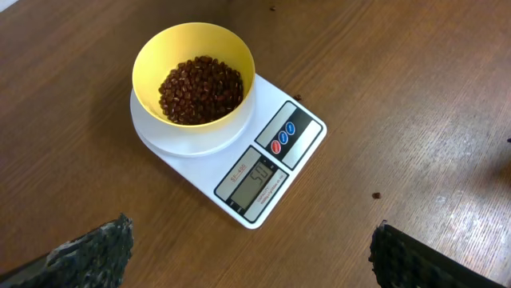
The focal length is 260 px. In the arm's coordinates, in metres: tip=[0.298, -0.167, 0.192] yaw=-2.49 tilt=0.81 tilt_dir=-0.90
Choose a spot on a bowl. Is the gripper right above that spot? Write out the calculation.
Bowl: at (152, 59)
Where the gripper would land: (256, 238)
Offset right in the picture ≈ -0.111 m
Offset up in the picture ≈ 0.176 m
Picture right, in the arm's axes = (cos(yaw), sin(yaw)) = (cos(-2.49), sin(-2.49)) = (-0.795, -0.606)
Picture up, in the arm's axes = (-sin(yaw), cos(yaw)) = (0.606, -0.795)
Move = offset right × picture right + offset up × picture up = -0.111 × (-0.795, -0.606) + 0.176 × (0.606, -0.795) = (0.195, -0.073) m
New position = tip + move = (0.298, -0.167) + (0.195, -0.073) = (0.493, -0.240) m
Length of the move = √(0.195² + (-0.073)²) = 0.208 m
Lined up (within 0.02 m)? 0.208 ≥ 0.02, so no
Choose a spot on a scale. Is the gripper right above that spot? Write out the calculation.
Scale: at (314, 120)
Where the gripper would land: (256, 238)
Offset right in the picture ≈ 0.067 m
Offset up in the picture ≈ 0.135 m
Picture right, in the arm's axes = (cos(yaw), sin(yaw)) = (cos(-2.49), sin(-2.49)) = (-0.795, -0.606)
Picture up, in the arm's axes = (-sin(yaw), cos(yaw)) = (0.606, -0.795)
Move = offset right × picture right + offset up × picture up = 0.067 × (-0.795, -0.606) + 0.135 × (0.606, -0.795) = (0.029, -0.148) m
New position = tip + move = (0.298, -0.167) + (0.029, -0.148) = (0.327, -0.315) m
Length of the move = √(0.029² + (-0.148)²) = 0.151 m
Lined up (within 0.02 m)? 0.151 ≥ 0.02, so no
